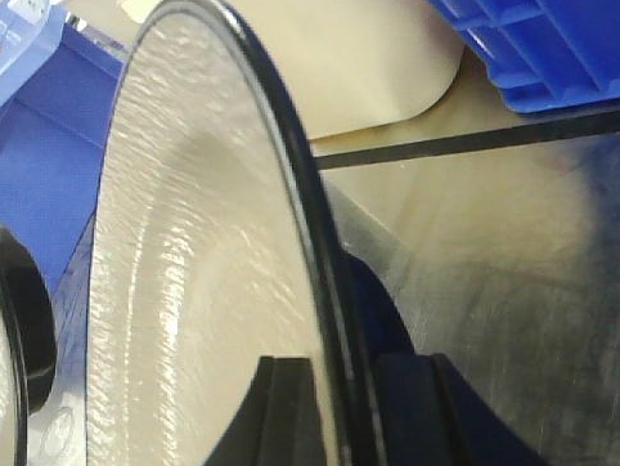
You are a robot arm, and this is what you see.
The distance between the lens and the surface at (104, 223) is 24.4 centimetres.
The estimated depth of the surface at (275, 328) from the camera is 16.1 centimetres.
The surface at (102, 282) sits 24.7 centimetres from the camera.
